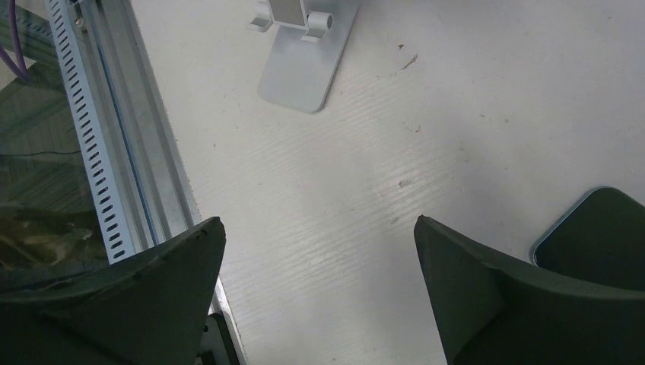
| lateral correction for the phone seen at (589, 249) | right |
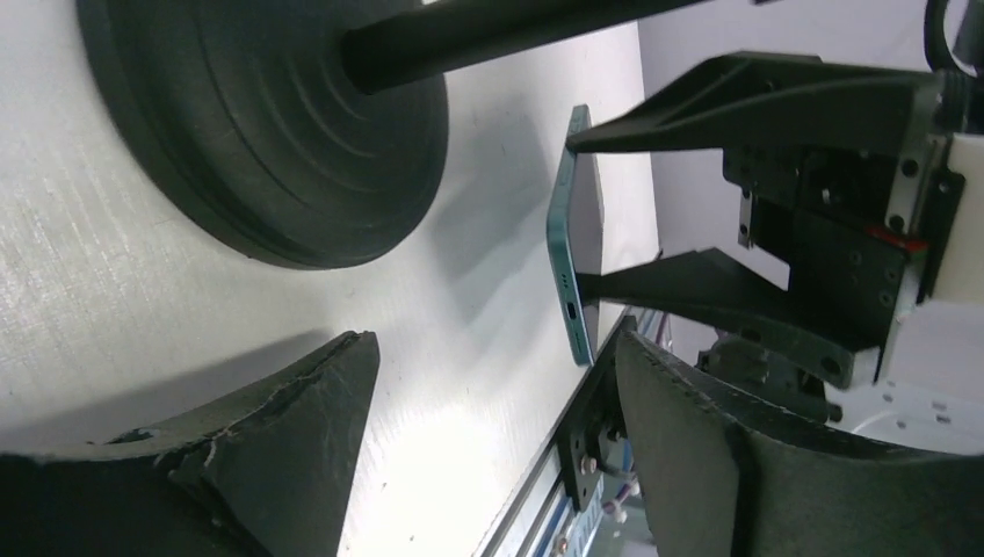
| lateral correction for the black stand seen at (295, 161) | left |
